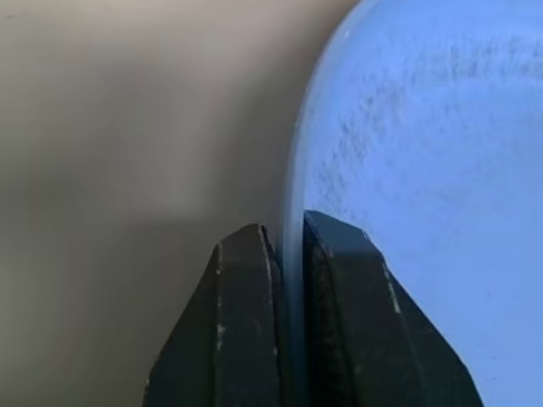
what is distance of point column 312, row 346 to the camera 3.0 inches.
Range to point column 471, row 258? 5.1 inches.
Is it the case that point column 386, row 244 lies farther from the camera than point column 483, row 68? No.
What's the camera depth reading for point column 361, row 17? 4.7 inches.
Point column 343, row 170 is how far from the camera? 4.9 inches.
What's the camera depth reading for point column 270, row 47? 5.8 inches.
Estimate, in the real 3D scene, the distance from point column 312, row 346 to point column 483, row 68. 4.1 inches.
